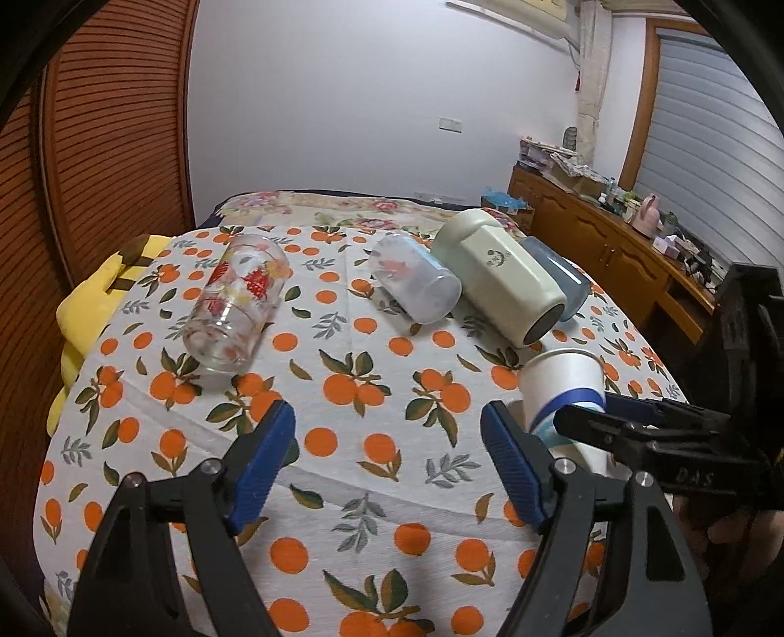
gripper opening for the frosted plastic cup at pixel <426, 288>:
0.051m
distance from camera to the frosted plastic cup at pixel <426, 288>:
0.249m
